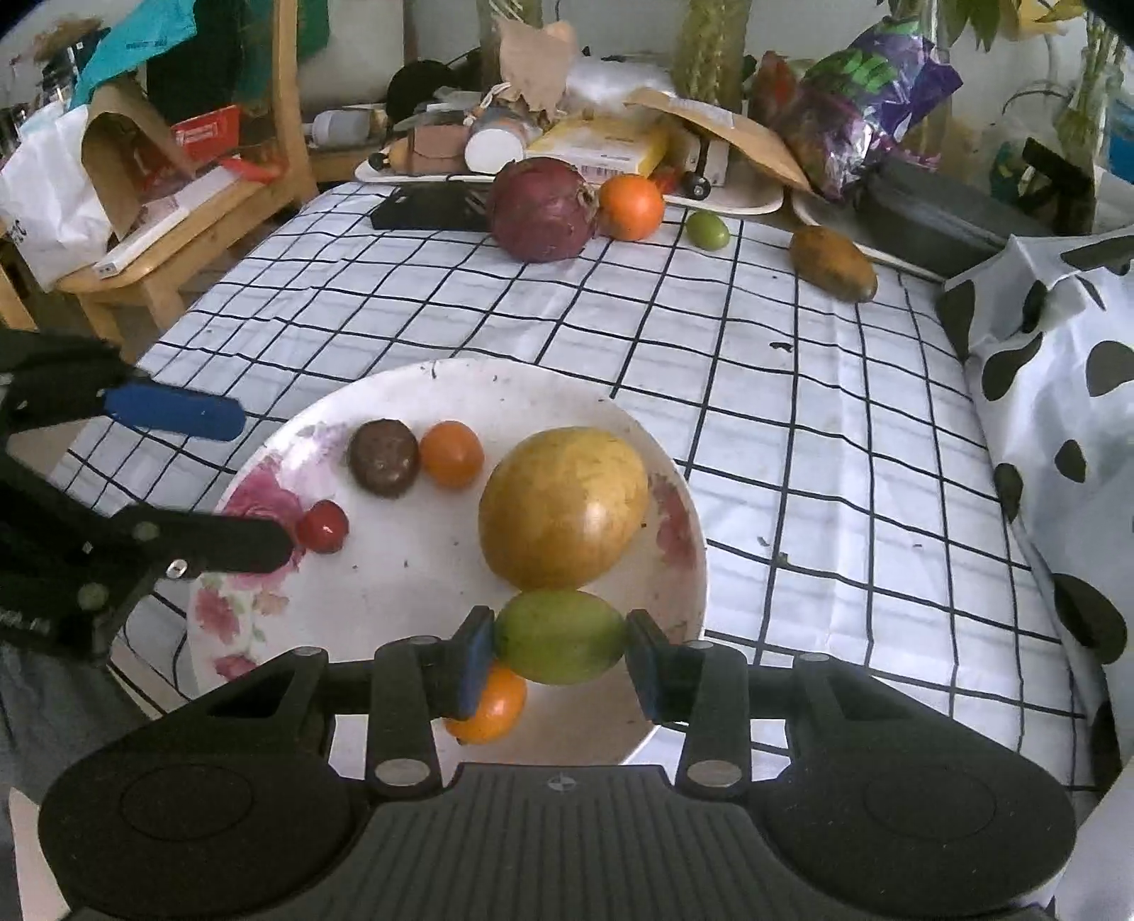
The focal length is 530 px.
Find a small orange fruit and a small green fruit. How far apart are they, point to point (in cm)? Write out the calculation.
Small orange fruit: at (451, 453), depth ≈ 21.9 cm
Small green fruit: at (706, 229), depth ≈ 34.4 cm
Gap in the image plane ≈ 23.3 cm
Depth gap = 34.4 - 21.9 = 12.5 cm
Distance = √(gap in the image plane² + depth gap²) = √(23.3² + 12.5²) = 26.4 cm
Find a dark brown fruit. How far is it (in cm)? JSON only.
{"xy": [384, 455], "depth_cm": 21.8}
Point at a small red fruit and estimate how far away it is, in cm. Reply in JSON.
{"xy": [323, 526], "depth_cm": 20.5}
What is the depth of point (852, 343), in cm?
29.1
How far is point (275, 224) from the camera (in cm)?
77.9
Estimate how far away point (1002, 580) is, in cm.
19.6
